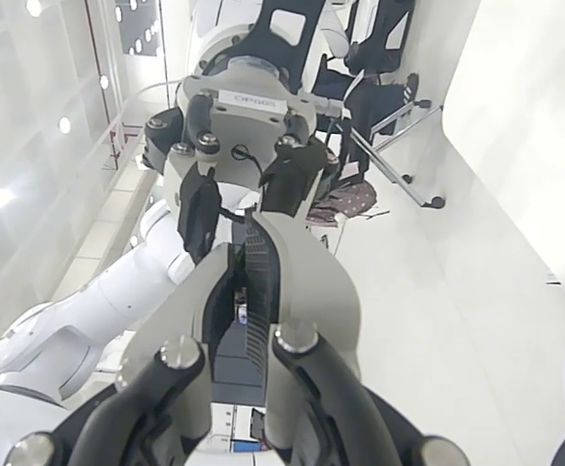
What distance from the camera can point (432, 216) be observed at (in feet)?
7.233

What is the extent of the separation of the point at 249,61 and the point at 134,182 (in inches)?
291.26

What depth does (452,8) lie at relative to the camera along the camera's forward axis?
2203mm

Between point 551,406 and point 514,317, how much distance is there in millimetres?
301

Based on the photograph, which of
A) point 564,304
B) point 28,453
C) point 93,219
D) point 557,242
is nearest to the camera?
point 28,453

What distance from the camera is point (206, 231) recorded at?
0.149 metres

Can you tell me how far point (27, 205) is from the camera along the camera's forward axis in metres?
5.527

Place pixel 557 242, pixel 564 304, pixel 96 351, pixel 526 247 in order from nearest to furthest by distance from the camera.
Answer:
pixel 557 242 → pixel 96 351 → pixel 564 304 → pixel 526 247

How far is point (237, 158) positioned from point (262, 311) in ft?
0.347

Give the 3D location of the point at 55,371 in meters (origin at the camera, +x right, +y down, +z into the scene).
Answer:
(-0.311, 0.188, 0.520)

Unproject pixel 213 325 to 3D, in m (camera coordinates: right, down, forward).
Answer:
(-0.018, 0.022, 0.098)

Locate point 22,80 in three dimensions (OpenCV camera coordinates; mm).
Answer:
(-3560, -2073, 5204)

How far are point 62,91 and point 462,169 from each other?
6124 mm

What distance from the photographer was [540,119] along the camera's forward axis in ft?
1.445

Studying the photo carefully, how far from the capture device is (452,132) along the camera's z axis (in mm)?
618

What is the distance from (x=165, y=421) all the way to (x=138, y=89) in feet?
26.411

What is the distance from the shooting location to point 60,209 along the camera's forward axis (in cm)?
609.9

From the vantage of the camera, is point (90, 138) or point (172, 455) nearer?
point (172, 455)

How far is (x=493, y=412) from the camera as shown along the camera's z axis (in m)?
1.591

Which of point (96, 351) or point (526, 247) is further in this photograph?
point (526, 247)

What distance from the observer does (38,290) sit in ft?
19.020

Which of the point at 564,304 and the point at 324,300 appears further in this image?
the point at 564,304

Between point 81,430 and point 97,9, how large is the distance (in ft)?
25.868
